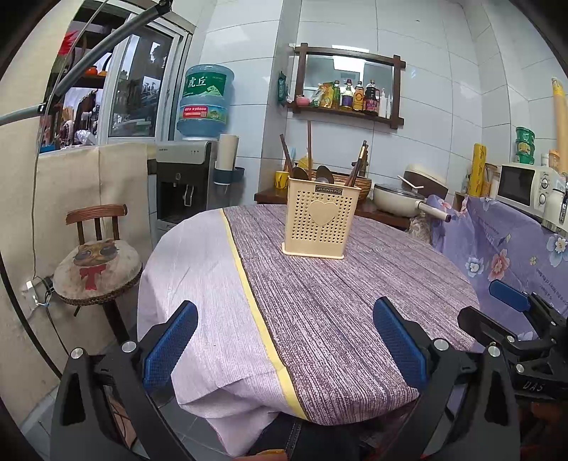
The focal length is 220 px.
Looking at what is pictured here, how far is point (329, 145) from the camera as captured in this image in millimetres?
1311

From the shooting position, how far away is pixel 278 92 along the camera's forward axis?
40.02 inches

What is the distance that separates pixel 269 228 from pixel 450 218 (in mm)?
760

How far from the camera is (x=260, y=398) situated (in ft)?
0.537

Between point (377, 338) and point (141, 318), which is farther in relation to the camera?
point (141, 318)

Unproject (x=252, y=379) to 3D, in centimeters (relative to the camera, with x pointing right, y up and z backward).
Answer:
(-3.0, -13.2, -17.0)

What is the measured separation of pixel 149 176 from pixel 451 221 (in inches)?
58.19

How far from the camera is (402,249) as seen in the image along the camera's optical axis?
543 mm

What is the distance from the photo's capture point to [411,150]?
1.178 metres

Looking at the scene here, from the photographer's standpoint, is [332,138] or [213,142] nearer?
[213,142]

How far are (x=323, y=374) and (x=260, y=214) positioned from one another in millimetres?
559

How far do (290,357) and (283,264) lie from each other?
20.9cm

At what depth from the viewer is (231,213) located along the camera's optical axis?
666 millimetres

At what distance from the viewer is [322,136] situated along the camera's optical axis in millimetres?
1302

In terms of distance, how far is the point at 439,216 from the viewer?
0.757 meters

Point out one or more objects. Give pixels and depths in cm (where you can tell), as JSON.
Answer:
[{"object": "cream perforated utensil holder", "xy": [320, 218], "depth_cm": 41.1}, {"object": "water dispenser", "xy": [188, 184]}, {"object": "wooden chair", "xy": [96, 262]}, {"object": "round table", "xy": [337, 301], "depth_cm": 30.5}]

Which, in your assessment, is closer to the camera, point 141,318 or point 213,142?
point 141,318

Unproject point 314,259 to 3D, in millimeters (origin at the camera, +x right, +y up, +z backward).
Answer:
(59, -42, -430)
